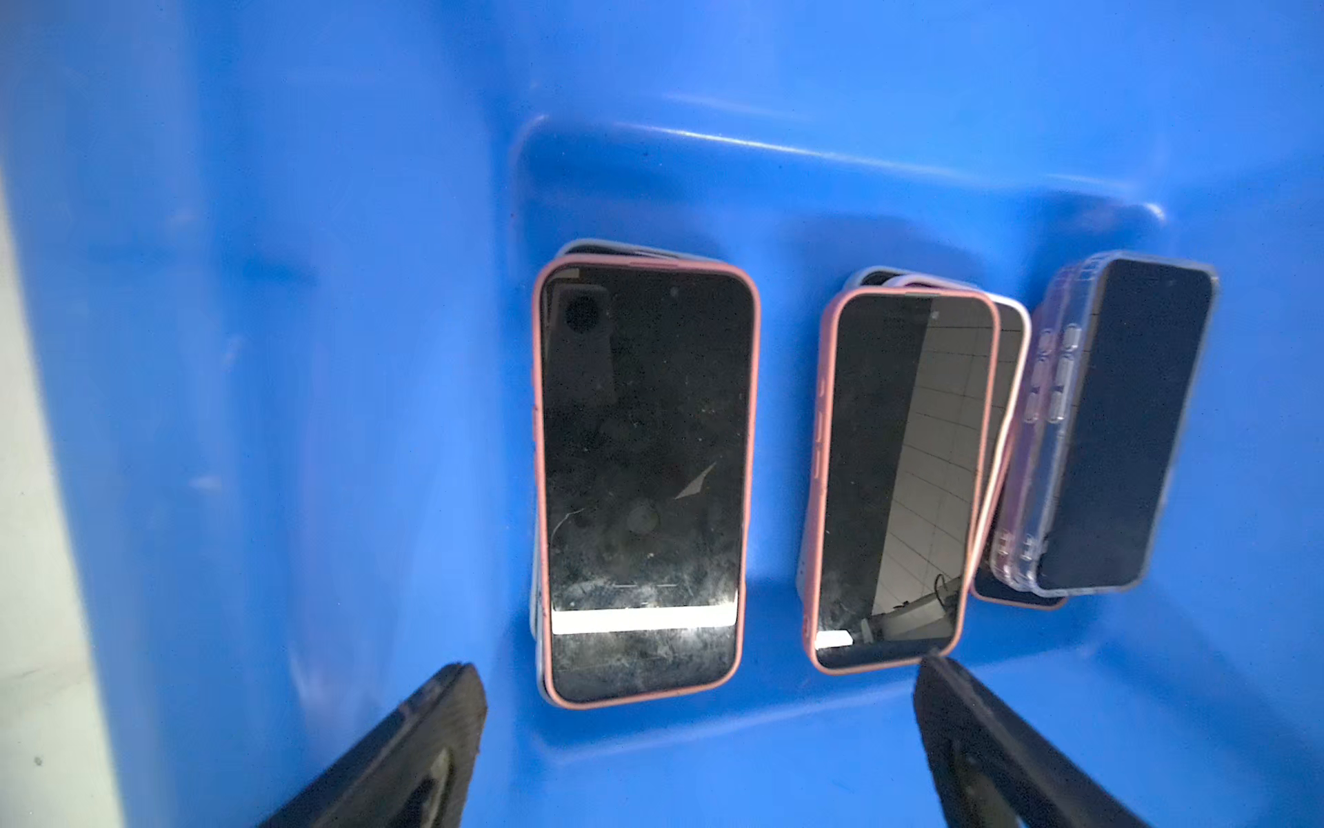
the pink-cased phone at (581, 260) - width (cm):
7.3
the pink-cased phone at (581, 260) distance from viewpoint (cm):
13.8
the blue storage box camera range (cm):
19.8
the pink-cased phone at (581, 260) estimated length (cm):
14.7
